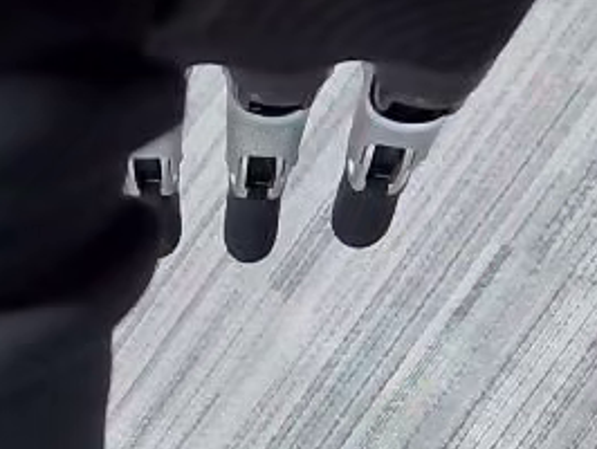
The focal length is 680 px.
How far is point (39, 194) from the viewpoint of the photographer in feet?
0.192

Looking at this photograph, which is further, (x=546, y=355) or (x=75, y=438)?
(x=546, y=355)

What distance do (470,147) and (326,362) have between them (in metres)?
0.248

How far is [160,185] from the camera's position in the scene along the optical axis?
7.18 inches

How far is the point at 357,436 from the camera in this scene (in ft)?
2.085

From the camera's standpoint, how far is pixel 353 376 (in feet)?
2.165

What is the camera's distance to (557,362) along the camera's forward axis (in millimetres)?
632

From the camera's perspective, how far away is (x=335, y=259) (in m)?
0.712

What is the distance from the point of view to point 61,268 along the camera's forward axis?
0.208 ft

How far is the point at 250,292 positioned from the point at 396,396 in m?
0.180

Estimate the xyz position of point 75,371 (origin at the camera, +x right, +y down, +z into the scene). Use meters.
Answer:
(-0.022, 0.015, 0.066)

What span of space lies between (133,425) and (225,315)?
15.5 cm

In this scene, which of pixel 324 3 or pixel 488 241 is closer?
pixel 324 3

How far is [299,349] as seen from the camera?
2.238 ft

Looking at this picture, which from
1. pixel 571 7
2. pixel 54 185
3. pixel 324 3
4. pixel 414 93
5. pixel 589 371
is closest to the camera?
pixel 54 185

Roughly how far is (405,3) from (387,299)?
606 mm

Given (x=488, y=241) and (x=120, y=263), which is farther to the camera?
(x=488, y=241)

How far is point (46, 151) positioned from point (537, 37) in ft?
2.501

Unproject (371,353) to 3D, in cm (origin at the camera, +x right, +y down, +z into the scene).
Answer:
(6.8, 12.3, 66.5)

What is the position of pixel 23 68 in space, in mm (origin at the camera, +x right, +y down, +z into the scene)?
(-23, -13, 57)

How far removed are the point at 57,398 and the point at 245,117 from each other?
0.315ft

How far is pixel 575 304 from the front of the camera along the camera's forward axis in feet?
2.130

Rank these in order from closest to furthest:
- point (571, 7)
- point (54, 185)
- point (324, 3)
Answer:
1. point (54, 185)
2. point (324, 3)
3. point (571, 7)
